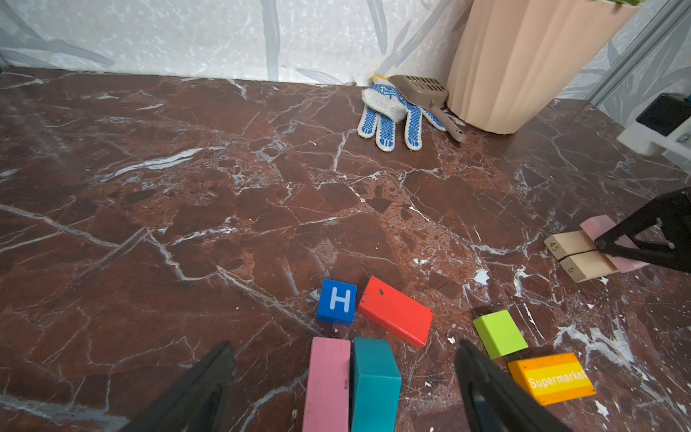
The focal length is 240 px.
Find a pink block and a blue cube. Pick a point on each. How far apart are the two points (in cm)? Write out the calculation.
Pink block: at (329, 359), depth ≈ 17.7 cm
Blue cube: at (337, 300), depth ≈ 20.2 cm
Offset across the image ≈ 3.2 cm
Depth offset = 20.2 - 17.7 = 2.5 cm
Total distance = √(offset across the image² + depth offset²) = √(3.2² + 2.5²) = 4.1 cm
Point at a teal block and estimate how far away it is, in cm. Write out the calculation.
Location: (375, 369)
Opposite edges: (353, 384), (401, 385)
Span in pixels = √((401 - 353)² + (385 - 384)²) = 48 px
Real span ≈ 3.2 cm
Depth = focal length × real span / span in pixels = 240 × 3.2 / 48 = 16.0 cm
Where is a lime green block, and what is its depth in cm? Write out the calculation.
Location: (495, 326)
Opposite edges: (483, 342), (516, 326)
Span in pixels = √((516 - 483)² + (342 - 326)²) = 37 px
Real span ≈ 3.3 cm
Depth = focal length × real span / span in pixels = 240 × 3.3 / 37 = 21.4 cm
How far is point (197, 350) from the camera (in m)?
0.180
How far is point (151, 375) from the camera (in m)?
0.167
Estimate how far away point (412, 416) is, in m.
0.177
